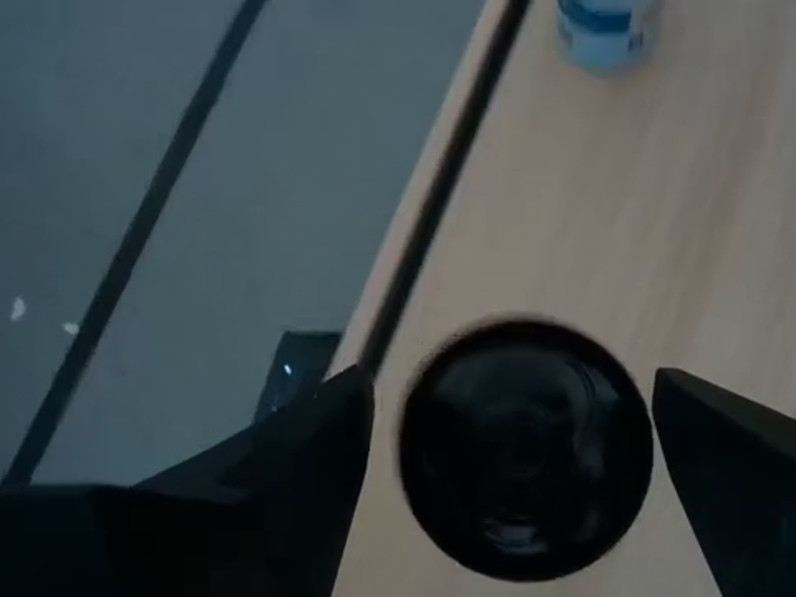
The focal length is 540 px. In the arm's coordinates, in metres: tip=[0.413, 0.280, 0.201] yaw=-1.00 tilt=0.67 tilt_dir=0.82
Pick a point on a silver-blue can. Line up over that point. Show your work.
Silver-blue can: pixel (606, 27)
Spot straight below the gripper: (529, 397)
Gap right in the image ≈ 0.032 m
Gap up in the image ≈ 0.197 m
Image right, in the arm's axes = (cos(yaw), sin(yaw)) = (cos(-1.00), sin(-1.00)) = (0.540, -0.841)
Image up, in the arm's axes = (-sin(yaw), cos(yaw)) = (0.841, 0.540)
Move = gap right * image right + gap up * image up = 0.032 * (0.540, -0.841) + 0.197 * (0.841, 0.540) = (0.183, 0.079) m
New position = tip + move = (0.413, 0.280) + (0.183, 0.079) = (0.596, 0.359) m
Length of the move = sqrt(0.183^2 + 0.079^2) = 0.199 m
Already lined up (within 0.02 m)? 0.199 >= 0.02, so no
